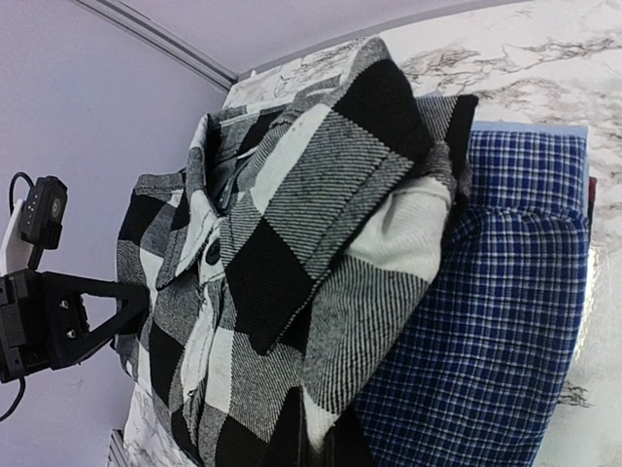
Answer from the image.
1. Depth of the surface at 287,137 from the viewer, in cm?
The surface at 287,137 sits about 10 cm away.
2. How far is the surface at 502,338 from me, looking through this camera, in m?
Its depth is about 0.11 m.
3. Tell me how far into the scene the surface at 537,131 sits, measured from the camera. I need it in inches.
Maybe 5 in.
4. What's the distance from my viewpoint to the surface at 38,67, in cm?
Roughly 37 cm.
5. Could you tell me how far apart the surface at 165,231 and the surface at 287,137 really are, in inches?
About 5 in apart.
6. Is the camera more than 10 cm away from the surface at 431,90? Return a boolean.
True
